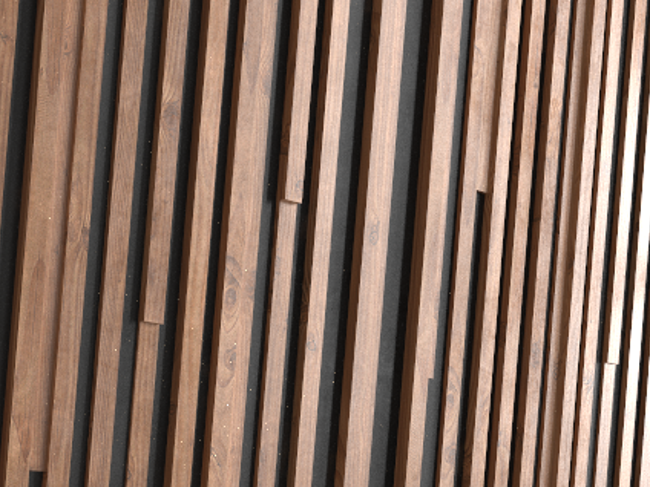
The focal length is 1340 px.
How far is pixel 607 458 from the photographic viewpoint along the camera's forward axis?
3427mm

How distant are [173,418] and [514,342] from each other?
957 millimetres

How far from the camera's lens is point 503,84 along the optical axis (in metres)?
3.27

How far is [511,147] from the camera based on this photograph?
10.9ft

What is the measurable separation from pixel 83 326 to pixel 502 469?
3.68ft

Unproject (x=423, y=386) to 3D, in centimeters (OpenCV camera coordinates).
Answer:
(22, 32, 302)

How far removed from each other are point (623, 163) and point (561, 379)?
61 centimetres

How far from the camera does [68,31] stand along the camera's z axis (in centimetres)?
261

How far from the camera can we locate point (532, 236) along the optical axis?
333cm

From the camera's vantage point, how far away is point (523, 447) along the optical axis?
322cm

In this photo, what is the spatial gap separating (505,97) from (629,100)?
1.54 ft

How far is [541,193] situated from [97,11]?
1207mm

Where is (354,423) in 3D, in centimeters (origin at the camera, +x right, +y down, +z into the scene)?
(6, 39, 290)

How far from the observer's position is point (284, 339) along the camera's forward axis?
2832 mm

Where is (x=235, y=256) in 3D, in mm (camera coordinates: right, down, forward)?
(-179, 30, 2764)

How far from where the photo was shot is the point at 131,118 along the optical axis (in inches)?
105

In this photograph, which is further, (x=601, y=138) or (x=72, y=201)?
(x=601, y=138)

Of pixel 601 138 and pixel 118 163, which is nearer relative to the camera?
pixel 118 163

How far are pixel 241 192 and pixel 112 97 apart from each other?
0.31 meters

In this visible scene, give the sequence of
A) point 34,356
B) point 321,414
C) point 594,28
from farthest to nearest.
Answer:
point 594,28 > point 321,414 > point 34,356

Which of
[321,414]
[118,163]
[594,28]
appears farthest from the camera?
[594,28]

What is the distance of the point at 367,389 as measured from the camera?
9.70 feet

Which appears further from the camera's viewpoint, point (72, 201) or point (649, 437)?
point (649, 437)
